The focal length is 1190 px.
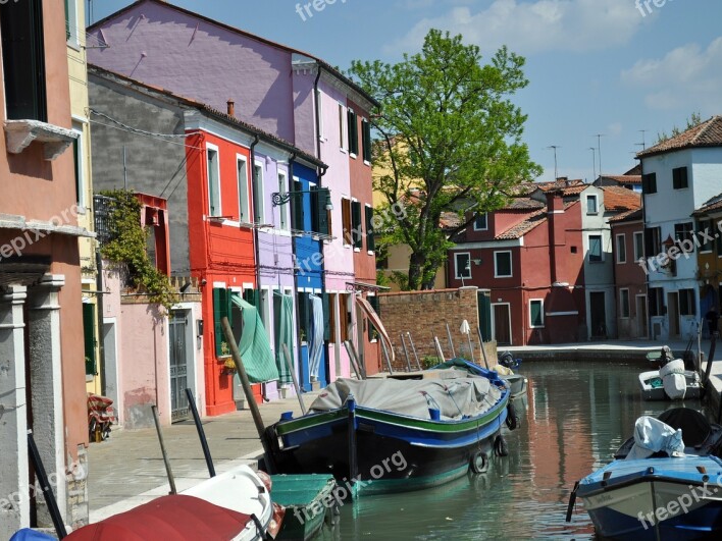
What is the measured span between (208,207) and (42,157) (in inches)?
499

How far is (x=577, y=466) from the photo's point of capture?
66.6 feet

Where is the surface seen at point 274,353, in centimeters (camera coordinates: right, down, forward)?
(-198, 190, 2737)

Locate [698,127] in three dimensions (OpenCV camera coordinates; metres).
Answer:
(15.45, -6.55, 54.44)

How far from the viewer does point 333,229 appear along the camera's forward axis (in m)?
34.3

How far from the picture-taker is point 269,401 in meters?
26.8

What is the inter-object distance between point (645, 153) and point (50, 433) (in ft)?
153

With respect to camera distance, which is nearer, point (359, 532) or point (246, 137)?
point (359, 532)

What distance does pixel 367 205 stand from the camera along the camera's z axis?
38906mm

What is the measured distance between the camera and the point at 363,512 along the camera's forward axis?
53.6 ft

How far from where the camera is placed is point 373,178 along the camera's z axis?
49528 mm

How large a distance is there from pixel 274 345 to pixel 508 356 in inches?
662

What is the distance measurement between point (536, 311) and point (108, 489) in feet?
151

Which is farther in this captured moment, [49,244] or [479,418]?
[479,418]

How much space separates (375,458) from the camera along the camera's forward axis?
683 inches

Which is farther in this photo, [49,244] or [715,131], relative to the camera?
[715,131]

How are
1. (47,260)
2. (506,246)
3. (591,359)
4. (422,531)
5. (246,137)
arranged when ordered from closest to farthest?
1. (47,260)
2. (422,531)
3. (246,137)
4. (591,359)
5. (506,246)

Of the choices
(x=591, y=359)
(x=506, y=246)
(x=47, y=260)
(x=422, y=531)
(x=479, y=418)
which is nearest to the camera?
(x=47, y=260)

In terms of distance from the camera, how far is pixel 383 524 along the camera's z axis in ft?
51.2

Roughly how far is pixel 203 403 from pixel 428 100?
76.8 ft

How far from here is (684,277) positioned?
174ft

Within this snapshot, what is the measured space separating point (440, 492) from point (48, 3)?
9.67 metres

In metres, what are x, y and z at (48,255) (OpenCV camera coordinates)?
(-2.97, -0.15, 11.35)
